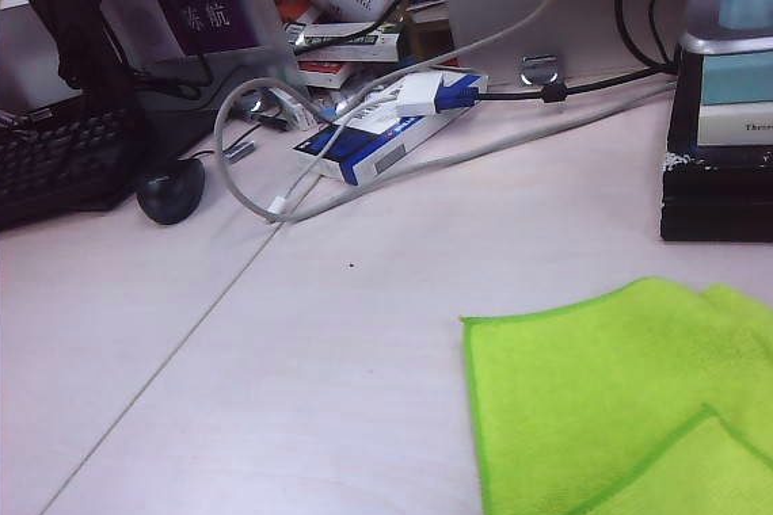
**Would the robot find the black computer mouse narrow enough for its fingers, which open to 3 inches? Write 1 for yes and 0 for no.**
1

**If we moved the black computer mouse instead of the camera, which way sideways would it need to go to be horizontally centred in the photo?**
right

